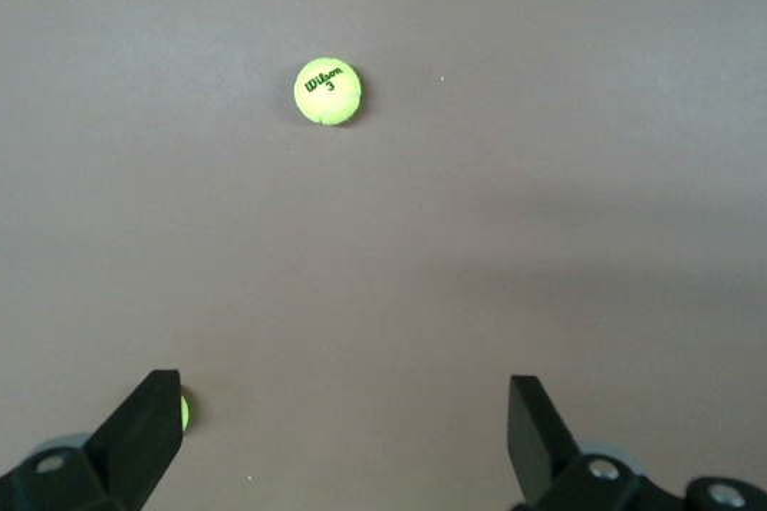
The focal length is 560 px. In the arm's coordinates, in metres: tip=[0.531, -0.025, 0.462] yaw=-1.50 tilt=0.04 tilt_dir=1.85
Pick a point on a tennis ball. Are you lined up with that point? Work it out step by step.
Tennis ball: at (328, 91)
Spot straight below the gripper: (387, 211)
Error right in the picture ≈ -0.055 m
Error up in the picture ≈ 0.129 m
Picture right, in the arm's axes = (cos(yaw), sin(yaw)) = (cos(-1.50), sin(-1.50)) = (0.071, -0.997)
Picture up, in the arm's axes = (-sin(yaw), cos(yaw)) = (0.997, 0.071)
Move = error right × picture right + error up × picture up = -0.055 × (0.071, -0.997) + 0.129 × (0.997, 0.071) = (0.125, 0.064) m
New position = tip + move = (0.531, -0.025) + (0.125, 0.064) = (0.656, 0.039) m
Length of the move = √(0.125² + 0.064²) = 0.140 m
Lined up (within 0.02 m)? 0.140 ≥ 0.02, so no
